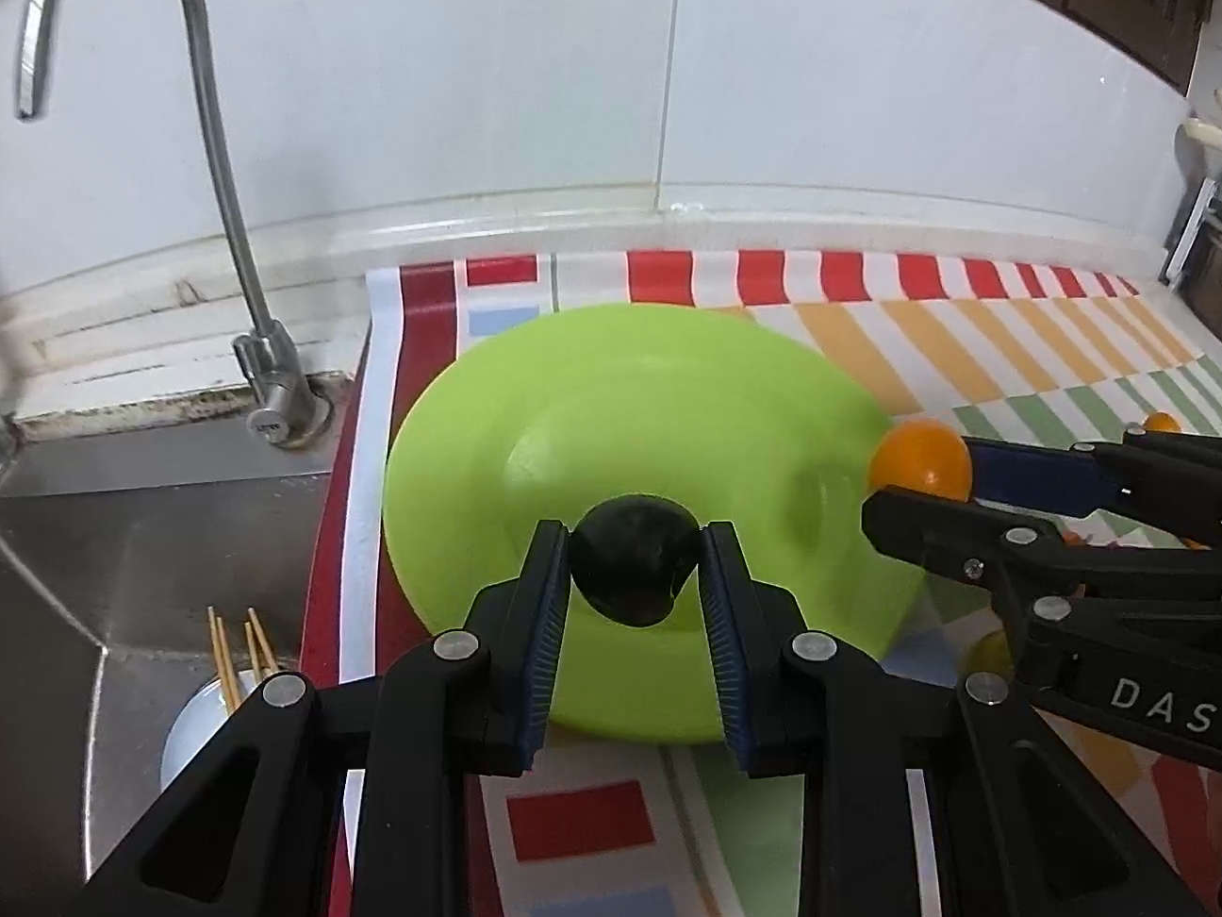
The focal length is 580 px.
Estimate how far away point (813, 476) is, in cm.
24.1
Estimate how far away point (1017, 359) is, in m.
0.339
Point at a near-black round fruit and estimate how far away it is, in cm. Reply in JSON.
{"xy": [636, 569], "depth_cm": 11.3}
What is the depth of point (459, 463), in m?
0.223
